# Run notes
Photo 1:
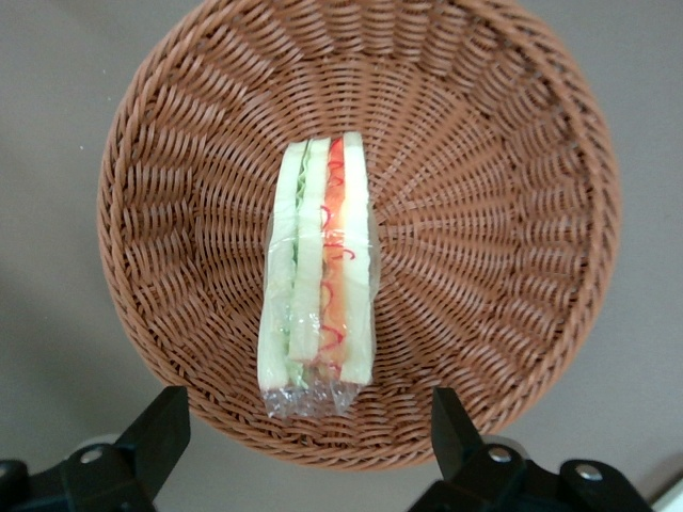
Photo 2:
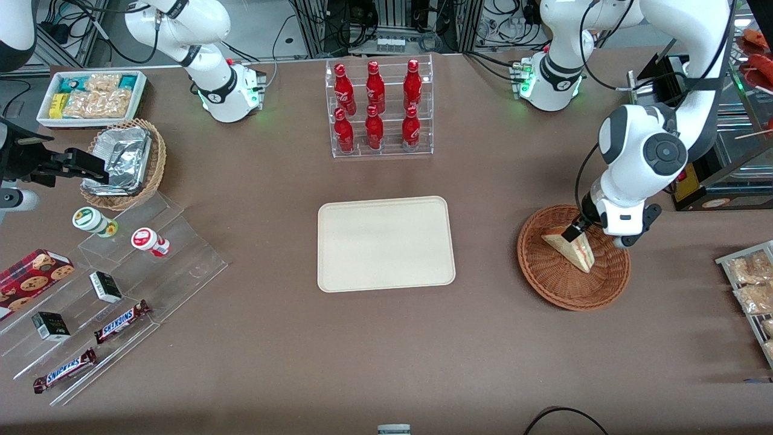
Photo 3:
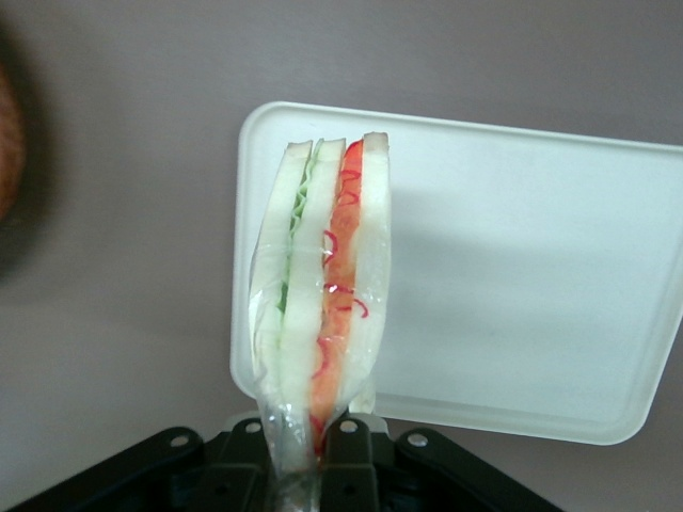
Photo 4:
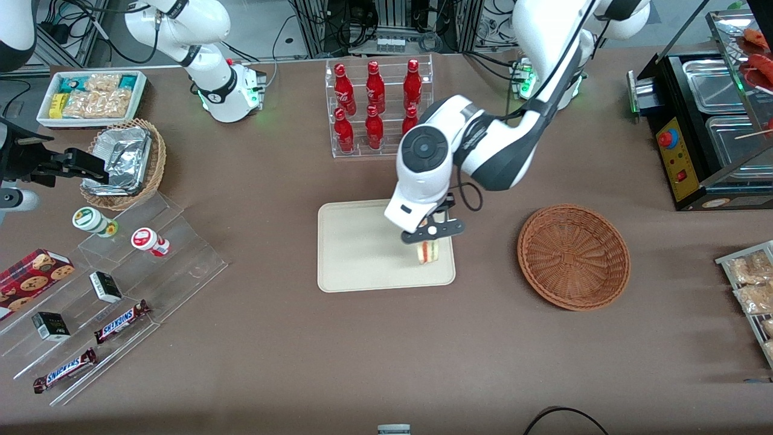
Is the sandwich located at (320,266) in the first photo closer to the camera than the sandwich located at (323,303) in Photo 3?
No.
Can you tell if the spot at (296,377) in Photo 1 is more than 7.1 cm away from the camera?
Yes.
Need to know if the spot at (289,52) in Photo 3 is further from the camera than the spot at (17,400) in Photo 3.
No.
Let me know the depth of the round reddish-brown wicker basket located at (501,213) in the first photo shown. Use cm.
26.8 cm.
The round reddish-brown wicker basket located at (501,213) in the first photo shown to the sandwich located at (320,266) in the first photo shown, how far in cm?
14.0 cm.
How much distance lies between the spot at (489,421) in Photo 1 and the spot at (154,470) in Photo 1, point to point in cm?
19.6 cm.
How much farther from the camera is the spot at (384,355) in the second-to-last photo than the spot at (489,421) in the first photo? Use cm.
13.0 cm.
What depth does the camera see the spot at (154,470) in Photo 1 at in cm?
12.1 cm.
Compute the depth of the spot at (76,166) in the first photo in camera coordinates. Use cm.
28.4 cm.
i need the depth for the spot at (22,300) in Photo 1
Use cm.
30.2 cm.
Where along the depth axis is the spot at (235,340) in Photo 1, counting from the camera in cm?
28.8 cm.
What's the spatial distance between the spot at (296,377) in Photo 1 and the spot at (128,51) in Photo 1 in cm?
24.3 cm.
